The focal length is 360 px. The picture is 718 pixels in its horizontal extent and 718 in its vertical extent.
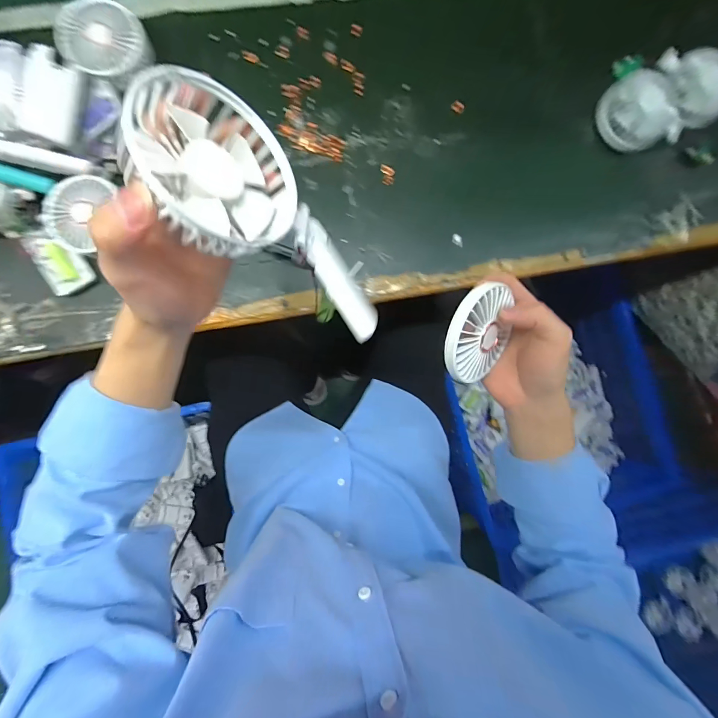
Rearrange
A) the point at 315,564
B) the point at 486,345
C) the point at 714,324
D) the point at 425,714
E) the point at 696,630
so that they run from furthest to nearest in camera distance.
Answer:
1. the point at 696,630
2. the point at 714,324
3. the point at 315,564
4. the point at 486,345
5. the point at 425,714

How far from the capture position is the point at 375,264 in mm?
464

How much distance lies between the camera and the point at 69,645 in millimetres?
226

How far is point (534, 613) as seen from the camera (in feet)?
0.936

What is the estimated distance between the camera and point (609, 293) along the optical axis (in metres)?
0.837

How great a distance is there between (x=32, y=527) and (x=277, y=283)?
0.329 metres

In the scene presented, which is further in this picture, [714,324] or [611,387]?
[611,387]

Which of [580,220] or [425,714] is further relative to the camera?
[580,220]

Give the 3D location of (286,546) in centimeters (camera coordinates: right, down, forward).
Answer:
(-7.5, 19.3, 36.6)

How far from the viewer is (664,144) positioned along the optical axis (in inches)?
18.34

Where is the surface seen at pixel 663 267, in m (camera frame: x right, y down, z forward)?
(0.615, -0.184, 0.718)

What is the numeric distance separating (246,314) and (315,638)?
13.55 inches

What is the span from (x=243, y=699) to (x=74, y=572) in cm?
14.5

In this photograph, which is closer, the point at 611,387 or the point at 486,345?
the point at 486,345

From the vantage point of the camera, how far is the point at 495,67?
0.476 m

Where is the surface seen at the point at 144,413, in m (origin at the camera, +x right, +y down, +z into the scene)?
(-0.163, 0.042, 0.271)

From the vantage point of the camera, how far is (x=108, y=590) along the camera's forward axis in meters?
0.252

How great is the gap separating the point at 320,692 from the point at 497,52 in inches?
27.51

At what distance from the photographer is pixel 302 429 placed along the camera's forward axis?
55.4 cm

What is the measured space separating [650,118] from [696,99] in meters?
0.075

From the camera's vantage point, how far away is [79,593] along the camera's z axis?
9.52 inches

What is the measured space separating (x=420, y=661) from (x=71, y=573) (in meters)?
0.247

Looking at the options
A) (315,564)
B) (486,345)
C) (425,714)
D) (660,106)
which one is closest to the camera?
(425,714)
